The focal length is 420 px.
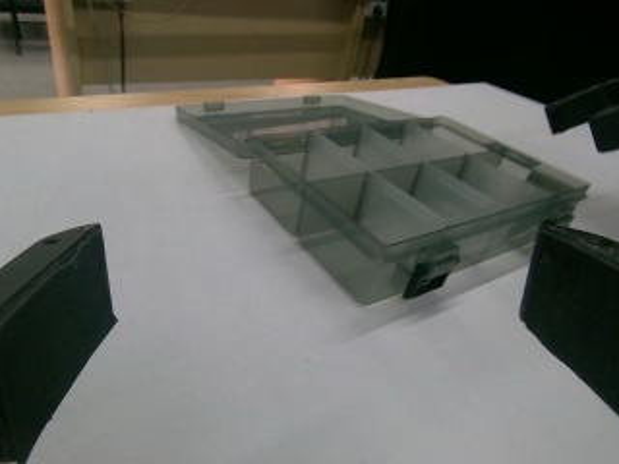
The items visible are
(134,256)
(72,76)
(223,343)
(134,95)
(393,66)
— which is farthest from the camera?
(393,66)

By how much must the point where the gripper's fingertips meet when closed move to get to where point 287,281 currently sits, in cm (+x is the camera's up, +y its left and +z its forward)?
(-2.0, 1.2, 11.5)

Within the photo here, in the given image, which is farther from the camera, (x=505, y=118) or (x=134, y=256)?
(x=505, y=118)

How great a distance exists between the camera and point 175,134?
0.35 m

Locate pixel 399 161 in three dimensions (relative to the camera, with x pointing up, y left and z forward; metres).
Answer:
(0.050, -0.063, 0.303)

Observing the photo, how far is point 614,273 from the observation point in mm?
77

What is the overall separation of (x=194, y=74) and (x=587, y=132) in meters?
1.39

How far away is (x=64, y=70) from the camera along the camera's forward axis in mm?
1481

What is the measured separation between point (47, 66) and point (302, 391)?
3.01 metres

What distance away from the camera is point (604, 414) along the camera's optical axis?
19.6 cm

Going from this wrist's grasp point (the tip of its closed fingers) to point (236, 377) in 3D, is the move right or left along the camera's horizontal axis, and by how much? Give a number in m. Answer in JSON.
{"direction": "left", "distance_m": 0.030}

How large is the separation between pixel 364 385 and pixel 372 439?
0.079 ft

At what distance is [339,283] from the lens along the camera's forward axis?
23.3cm

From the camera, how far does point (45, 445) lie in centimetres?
13.5

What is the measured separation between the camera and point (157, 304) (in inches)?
7.74

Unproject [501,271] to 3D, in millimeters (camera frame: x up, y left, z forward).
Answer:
(-25, -119, 273)

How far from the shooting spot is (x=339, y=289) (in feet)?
0.75

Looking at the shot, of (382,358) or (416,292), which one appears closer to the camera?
(382,358)

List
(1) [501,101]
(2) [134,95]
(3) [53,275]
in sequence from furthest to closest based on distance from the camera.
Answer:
(1) [501,101], (2) [134,95], (3) [53,275]

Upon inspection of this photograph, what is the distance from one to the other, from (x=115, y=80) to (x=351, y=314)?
151.3cm

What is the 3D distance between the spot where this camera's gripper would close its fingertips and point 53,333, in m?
0.06

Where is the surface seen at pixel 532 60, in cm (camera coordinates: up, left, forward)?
(44.4, -57.5, 113.7)

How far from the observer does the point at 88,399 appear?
0.15 meters

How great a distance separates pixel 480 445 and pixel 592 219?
0.26 metres

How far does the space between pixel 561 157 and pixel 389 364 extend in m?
0.38

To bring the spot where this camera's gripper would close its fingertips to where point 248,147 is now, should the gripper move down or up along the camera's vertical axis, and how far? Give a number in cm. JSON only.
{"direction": "up", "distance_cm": 6.2}

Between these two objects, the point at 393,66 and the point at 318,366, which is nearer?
the point at 318,366
